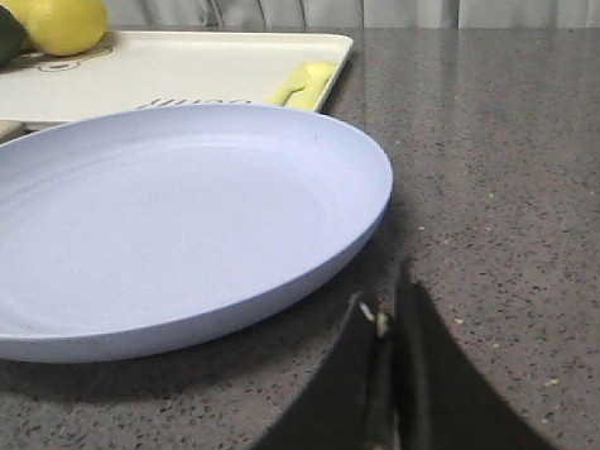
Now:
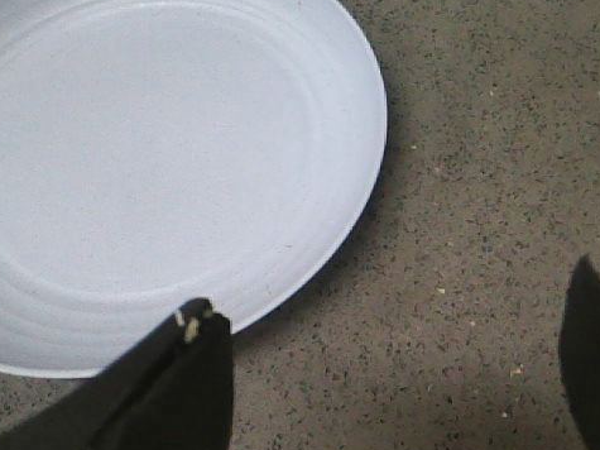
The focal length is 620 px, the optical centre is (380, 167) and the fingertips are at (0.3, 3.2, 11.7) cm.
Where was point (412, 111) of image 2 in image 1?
[418, 208]
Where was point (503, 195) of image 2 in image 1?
[513, 256]
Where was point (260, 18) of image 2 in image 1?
[282, 155]
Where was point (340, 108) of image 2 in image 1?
[351, 198]
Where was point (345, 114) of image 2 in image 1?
[355, 199]
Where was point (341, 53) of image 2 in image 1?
[353, 163]
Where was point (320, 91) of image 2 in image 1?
[332, 192]
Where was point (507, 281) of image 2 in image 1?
[528, 314]
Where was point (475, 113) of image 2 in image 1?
[478, 207]
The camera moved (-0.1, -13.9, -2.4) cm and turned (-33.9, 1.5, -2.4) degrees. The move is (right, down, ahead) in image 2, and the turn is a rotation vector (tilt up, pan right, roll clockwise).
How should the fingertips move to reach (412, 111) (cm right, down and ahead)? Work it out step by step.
In image 1: (418, 208)
Lens distortion: small
With the camera's turn undone = (418, 208) rotated by (33.9, -1.5, 2.4) degrees = (412, -191)
Shift in y = -191 - 111 = -302 px
Pixels from centre = -191 - 167 = -358 px
Depth = (focal length × move down - pixels from centre × move ahead) / shift = (620 × (-13.9) - (-358) × (-2.4)) / (-302) = (-8618 - 859.2) / (-302) = -9477.2 / (-302) = 31.4 cm
Right of the camera = (x - centre x) × depth / focal length = (412 - 380) × 31.4 / 620 = 1.6 cm
Down from the camera = (y - centre y) × depth / focal length = (111 - 167) × 31.4 / 620 = -2.8 cm
Offset = (right, down, depth) - fingertips = (1.6, -2.8, 31.4) - (0.3, 3.2, 11.7) = (1.3, -6.0, 19.7) cm
Between the fingers? no
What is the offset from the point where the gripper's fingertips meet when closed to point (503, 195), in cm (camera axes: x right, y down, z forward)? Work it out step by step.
In image 1: (513, 256)
Lens distortion: small
With the camera's turn undone = (513, 256) rotated by (33.9, -1.5, 2.4) degrees = (512, -125)
Shift in y = -125 - 195 = -320 px
Pixels from centre = -125 - 167 = -292 px
Depth = (focal length × move down - pixels from centre × move ahead) / shift = (620 × (-13.9) - (-292) × (-2.4)) / (-320) = (-8618 - 700.8) / (-320) = -9318.8 / (-320) = 29.1 cm
Right of the camera = (x - centre x) × depth / focal length = (503 - 380) × 29.1 / 620 = 5.8 cm
Down from the camera = (y - centre y) × depth / focal length = (195 - 167) × 29.1 / 620 = 1.3 cm
Offset = (right, down, depth) - fingertips = (5.8, 1.3, 29.1) - (0.3, 3.2, 11.7) = (5.5, -1.9, 17.4) cm
Between the fingers? no
